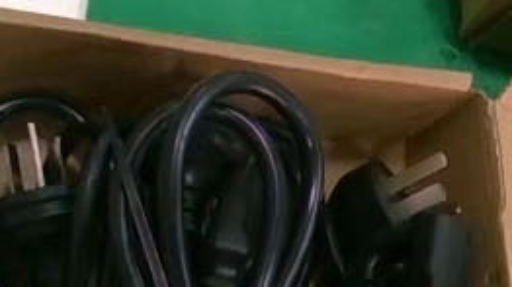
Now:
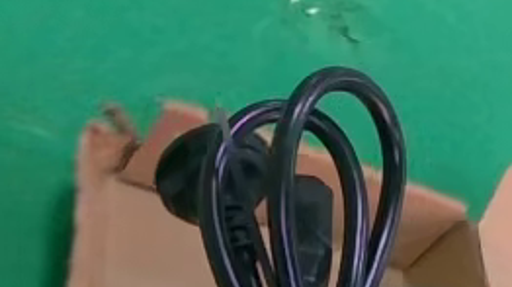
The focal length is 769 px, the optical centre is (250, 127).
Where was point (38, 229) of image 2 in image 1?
out of view
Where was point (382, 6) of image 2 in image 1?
out of view
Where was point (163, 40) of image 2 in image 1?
out of view
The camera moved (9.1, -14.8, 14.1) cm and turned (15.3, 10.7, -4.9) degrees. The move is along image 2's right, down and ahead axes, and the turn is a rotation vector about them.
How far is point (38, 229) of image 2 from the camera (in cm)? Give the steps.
Match in image 1: out of view, so can't triangulate
Estimated depth ≈ 32.7 cm
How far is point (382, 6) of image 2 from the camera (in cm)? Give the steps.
Match in image 1: out of view, so can't triangulate
Estimated depth ≈ 57.3 cm
